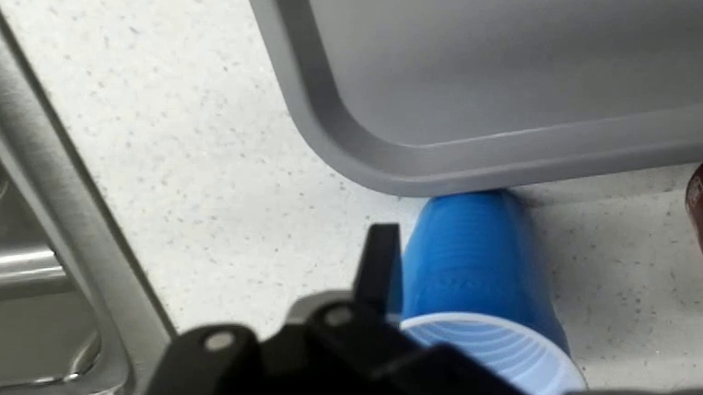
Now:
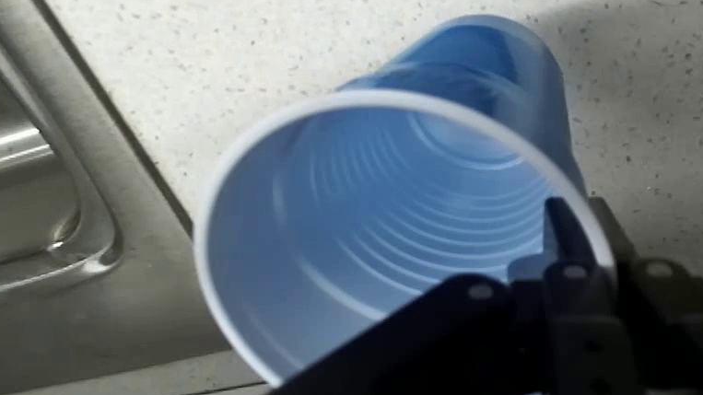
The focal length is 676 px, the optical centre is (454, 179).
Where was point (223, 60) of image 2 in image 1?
[249, 259]
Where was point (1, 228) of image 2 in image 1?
[19, 348]
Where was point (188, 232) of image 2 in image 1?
hidden
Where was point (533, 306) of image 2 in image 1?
on the gripper
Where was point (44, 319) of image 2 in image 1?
out of view
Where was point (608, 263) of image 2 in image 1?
on the gripper
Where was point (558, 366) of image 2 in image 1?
on the gripper
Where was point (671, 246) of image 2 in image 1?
out of view
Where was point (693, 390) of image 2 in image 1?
on the gripper
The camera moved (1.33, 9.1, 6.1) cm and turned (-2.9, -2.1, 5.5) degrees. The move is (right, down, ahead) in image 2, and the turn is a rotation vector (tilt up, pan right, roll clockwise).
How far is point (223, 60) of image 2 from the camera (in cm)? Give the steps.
Same point in image 1: (249, 259)
Lens distortion: small
Corrected for the turn = (249, 259) rotated by (2.9, 2.1, -5.5) degrees = (284, 242)
Disparity in y = 242 - 60 = 182 px
Pixels from centre = 242 - 179 = 63 px
Depth = (focal length * move down - pixels from centre * move ahead) / disparity = (676 * 9.1 - 63 * 6.1) / 182 = (6151.6 - 384.3) / 182 = 5767.3 / 182 = 31.7 cm
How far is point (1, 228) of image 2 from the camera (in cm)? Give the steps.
Same point in image 1: (19, 348)
Lens distortion: small
Corrected for the turn = (19, 348) rotated by (2.9, 2.1, -5.5) degrees = (74, 347)
Disparity in y = 347 - 228 = 119 px
Pixels from centre = 347 - 179 = 168 px
Depth = (focal length * move down - pixels from centre * move ahead) / disparity = (676 * 9.1 - 168 * 6.1) / 119 = (6151.6 - 1024.8) / 119 = 5126.8 / 119 = 43.1 cm
